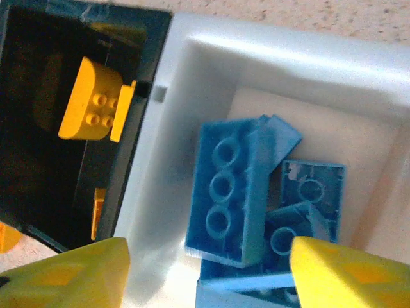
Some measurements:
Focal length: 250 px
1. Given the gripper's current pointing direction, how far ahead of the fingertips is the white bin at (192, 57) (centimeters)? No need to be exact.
5
